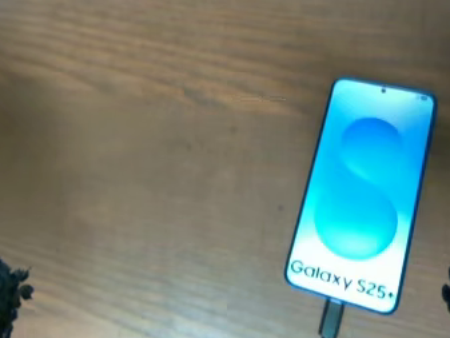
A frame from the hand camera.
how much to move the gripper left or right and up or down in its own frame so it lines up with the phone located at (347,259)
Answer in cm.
It's 8.3 centimeters right and 12.4 centimeters down in the gripper's frame.
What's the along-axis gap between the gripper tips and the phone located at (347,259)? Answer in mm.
161 millimeters.
